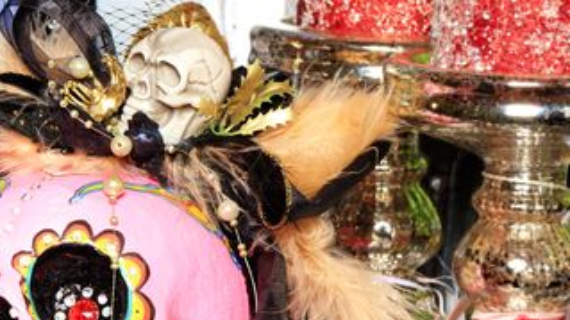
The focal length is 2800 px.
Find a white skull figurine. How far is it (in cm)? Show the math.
Location: (177, 79)
Edge pixels: (163, 140), (195, 29)
Size in pixels = √((195 − 163)² + (140 − 29)²) = 116 px
True size ≈ 4.7 cm
Distance = focal length × true size ÷ size in pixels = 2800 × 4.7 ÷ 116 = 113.4 cm
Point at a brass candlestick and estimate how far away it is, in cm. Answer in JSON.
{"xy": [395, 247], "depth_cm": 125.6}
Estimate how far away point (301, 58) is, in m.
1.247
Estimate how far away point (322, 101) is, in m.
1.160
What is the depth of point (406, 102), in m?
1.132
